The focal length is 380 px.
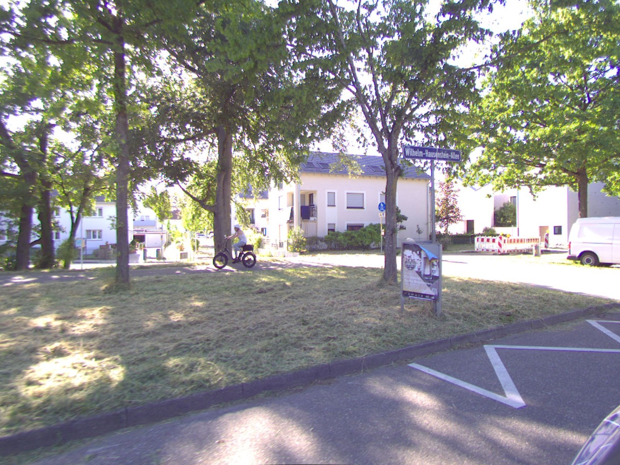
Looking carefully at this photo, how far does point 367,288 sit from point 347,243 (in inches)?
1112

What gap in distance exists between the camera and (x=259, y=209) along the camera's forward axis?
198 feet

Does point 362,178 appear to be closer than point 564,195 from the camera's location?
Yes

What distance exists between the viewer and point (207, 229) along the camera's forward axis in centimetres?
2461

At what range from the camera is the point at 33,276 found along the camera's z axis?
1211cm

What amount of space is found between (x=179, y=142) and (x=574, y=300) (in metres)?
19.6

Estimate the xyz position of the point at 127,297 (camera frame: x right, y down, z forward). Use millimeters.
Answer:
(-3527, 1214, 7412)

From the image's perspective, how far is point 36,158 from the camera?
59.1ft

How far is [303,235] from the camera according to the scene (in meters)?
35.1

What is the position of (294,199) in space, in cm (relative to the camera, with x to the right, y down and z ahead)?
(-142, -291, 3496)

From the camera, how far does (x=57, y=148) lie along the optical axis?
25.7m

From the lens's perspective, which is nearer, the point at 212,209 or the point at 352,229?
the point at 212,209

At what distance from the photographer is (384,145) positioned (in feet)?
28.9

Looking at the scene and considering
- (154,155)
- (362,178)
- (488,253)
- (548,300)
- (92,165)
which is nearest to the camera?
(548,300)

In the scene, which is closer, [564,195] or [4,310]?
[4,310]

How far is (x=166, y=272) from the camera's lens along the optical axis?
42.8 ft

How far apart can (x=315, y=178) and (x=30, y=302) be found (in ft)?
96.5

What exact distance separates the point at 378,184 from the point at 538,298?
30.8 meters

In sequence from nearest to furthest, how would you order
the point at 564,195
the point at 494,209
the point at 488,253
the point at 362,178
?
the point at 488,253 → the point at 362,178 → the point at 564,195 → the point at 494,209

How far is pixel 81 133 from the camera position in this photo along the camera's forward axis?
21.1 meters

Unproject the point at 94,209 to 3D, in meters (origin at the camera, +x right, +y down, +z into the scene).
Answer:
(-26.15, -2.75, 46.44)

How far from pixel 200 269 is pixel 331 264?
16.4ft

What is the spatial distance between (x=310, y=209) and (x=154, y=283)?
26.9m
